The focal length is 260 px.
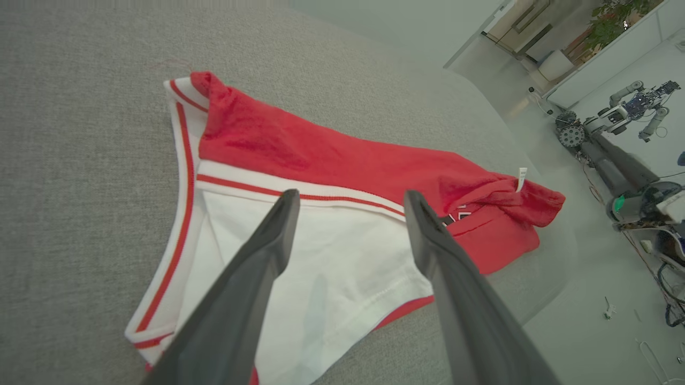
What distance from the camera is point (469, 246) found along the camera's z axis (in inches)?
10.32

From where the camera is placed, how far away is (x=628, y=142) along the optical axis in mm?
2201

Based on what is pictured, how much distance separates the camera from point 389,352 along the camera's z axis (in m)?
0.192

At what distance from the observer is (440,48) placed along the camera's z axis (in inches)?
32.42

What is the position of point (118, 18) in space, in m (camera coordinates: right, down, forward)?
(-0.166, -0.124, 0.182)

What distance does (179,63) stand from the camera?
7.44 inches

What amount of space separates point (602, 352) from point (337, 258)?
4.609 ft

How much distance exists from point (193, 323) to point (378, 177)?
0.177 meters

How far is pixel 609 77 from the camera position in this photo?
248.7cm

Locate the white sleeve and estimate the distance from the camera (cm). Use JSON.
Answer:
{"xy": [343, 268], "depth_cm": 17.2}

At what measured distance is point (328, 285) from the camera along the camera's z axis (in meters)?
0.164

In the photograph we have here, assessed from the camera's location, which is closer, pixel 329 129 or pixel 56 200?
pixel 56 200

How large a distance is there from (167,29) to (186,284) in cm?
19.8

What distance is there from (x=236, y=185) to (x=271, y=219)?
6.9cm

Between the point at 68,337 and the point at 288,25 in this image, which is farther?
the point at 288,25

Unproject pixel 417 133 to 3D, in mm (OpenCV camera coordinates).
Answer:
(94, -65, 330)

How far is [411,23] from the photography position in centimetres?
71.7

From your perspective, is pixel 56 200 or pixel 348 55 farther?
pixel 348 55
